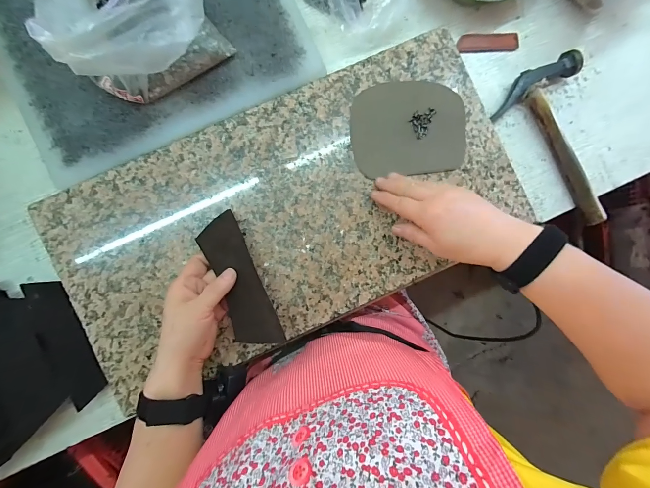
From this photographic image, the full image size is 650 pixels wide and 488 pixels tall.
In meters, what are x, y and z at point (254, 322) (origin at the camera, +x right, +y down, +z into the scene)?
(-0.081, 0.091, 0.325)

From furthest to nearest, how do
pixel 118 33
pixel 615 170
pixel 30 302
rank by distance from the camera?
1. pixel 615 170
2. pixel 30 302
3. pixel 118 33

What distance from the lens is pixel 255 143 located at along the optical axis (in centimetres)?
37.0

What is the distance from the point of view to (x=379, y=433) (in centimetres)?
19.7

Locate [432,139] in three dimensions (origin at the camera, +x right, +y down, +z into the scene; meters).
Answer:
(0.143, -0.138, 0.375)

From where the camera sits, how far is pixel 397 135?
0.377 meters

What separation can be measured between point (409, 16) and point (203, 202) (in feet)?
1.295

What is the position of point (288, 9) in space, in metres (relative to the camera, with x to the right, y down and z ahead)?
(-0.048, -0.304, 0.367)

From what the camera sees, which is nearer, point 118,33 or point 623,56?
point 118,33

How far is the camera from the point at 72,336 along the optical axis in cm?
35.4

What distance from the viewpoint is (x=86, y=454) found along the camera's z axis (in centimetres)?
50.6

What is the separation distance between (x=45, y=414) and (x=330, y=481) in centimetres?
38.2

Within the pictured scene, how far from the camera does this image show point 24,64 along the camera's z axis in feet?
1.163

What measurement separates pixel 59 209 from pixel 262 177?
10.09 inches

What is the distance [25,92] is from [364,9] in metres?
0.457

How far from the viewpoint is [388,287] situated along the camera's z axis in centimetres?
37.3

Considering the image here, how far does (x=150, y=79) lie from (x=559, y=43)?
0.578m

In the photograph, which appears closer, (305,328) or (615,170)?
(305,328)

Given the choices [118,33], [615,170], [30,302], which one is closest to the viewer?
[118,33]

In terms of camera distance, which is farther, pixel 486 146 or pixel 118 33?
pixel 486 146

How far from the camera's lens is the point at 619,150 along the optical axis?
423 mm

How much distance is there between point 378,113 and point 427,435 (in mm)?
355

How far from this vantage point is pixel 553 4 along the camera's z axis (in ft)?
1.374
